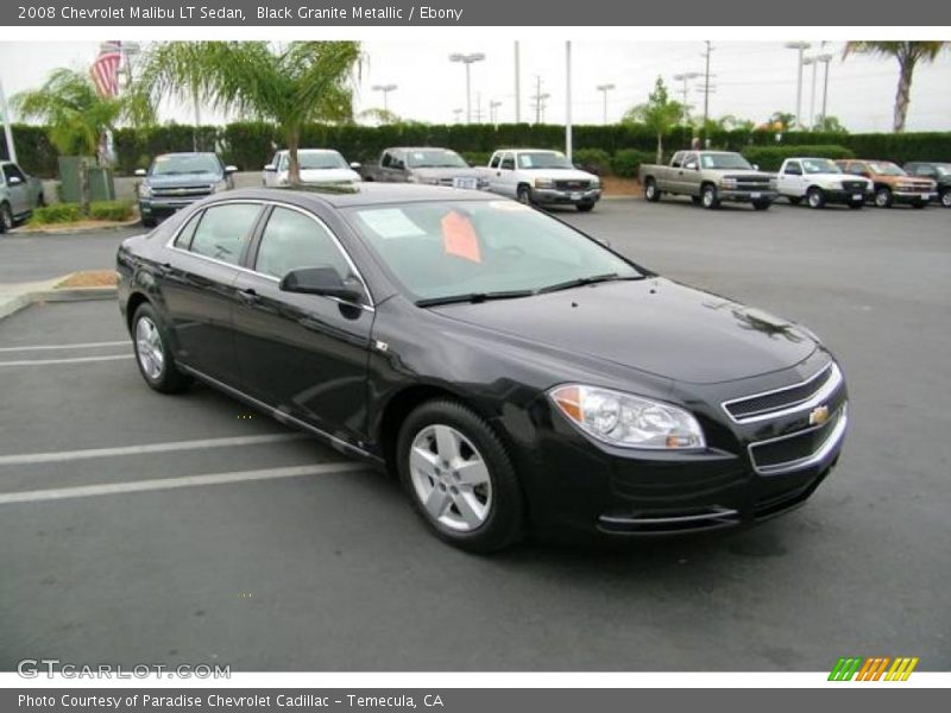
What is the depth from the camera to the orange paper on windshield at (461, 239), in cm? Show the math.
Edge pixels: (454, 210), (465, 259)
Physical size across the line of sight ≈ 27.7 cm
Apparent size = √((465 − 454)² + (259 − 210)²) = 50 px
Focal length ≈ 860 px
Distance = focal length × physical size ÷ apparent size = 860 × 27.7 ÷ 50 = 476.4 cm
